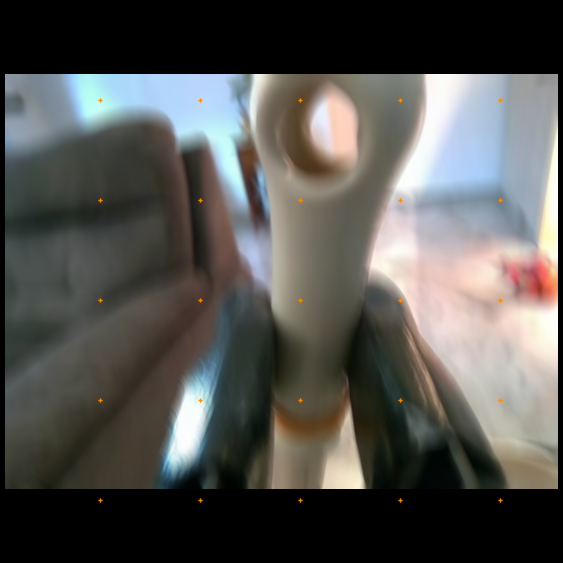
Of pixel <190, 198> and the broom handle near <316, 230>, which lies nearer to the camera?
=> broom handle near <316, 230>
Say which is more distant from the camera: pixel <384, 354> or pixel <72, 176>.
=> pixel <72, 176>
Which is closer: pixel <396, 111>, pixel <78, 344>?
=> pixel <396, 111>
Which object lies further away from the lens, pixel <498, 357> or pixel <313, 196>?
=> pixel <498, 357>
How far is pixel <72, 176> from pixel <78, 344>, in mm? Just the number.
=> 410
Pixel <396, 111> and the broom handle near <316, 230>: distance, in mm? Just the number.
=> 26
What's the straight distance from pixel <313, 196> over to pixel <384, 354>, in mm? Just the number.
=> 32
